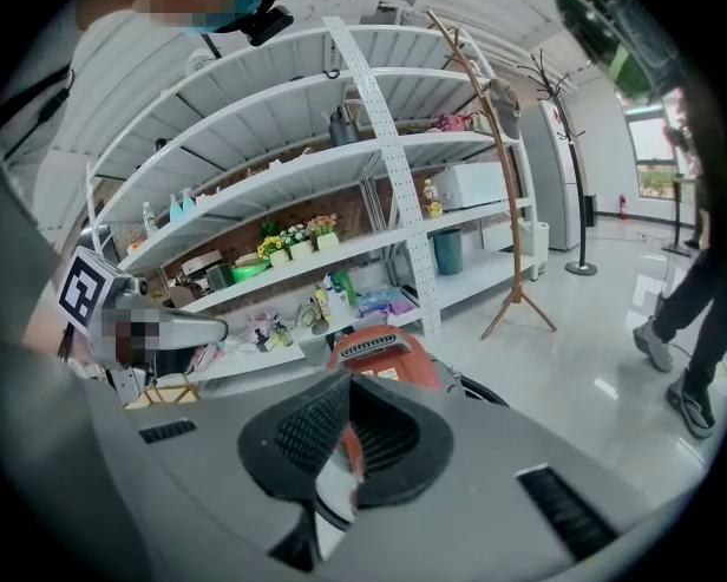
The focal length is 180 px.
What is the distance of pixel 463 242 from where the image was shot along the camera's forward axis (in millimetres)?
1548

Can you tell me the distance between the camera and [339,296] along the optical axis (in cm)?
103.5

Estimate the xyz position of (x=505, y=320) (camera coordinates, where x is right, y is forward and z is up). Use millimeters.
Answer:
(798, 856, -167)

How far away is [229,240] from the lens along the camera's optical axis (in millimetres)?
1215

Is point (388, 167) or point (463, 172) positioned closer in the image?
point (388, 167)

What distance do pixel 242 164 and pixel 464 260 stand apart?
6.182 feet

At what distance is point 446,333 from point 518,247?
22.52 inches

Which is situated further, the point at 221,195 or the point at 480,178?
the point at 480,178

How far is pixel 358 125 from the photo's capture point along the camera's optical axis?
1.036 meters

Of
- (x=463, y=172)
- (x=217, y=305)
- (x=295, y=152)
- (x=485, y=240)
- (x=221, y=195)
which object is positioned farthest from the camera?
(x=485, y=240)

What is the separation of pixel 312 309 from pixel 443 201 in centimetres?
108.1

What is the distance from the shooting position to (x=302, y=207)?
49.26 inches

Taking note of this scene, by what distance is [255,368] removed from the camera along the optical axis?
0.865 meters

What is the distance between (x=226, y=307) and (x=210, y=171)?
3.723 ft

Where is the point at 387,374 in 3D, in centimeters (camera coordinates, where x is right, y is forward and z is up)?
(4.3, 29.9, -14.8)

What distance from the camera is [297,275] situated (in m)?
1.406

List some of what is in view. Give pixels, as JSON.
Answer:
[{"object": "vacuum", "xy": [377, 348]}]

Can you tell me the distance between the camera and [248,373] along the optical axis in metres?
1.067
